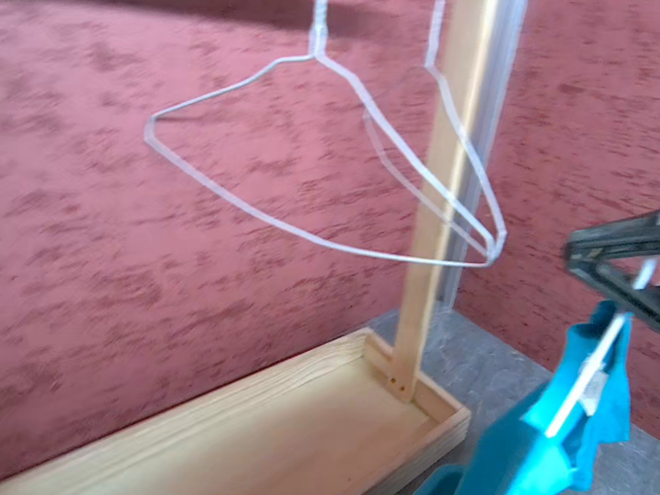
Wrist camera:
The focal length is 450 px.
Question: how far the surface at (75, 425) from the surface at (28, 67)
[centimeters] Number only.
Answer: 39.1

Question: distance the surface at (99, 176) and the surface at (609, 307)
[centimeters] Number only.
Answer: 47.7

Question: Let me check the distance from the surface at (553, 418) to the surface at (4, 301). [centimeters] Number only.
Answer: 51.7

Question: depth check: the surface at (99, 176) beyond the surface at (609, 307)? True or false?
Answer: True

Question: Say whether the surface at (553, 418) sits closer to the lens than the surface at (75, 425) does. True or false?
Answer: True

